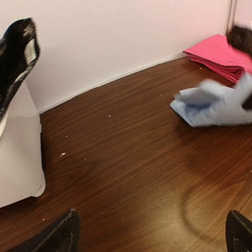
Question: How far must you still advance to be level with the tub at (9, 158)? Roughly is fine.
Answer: 9 cm along the approach axis.

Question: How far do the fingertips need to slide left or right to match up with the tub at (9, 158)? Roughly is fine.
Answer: For the tub at (9, 158): 19 cm to the left.

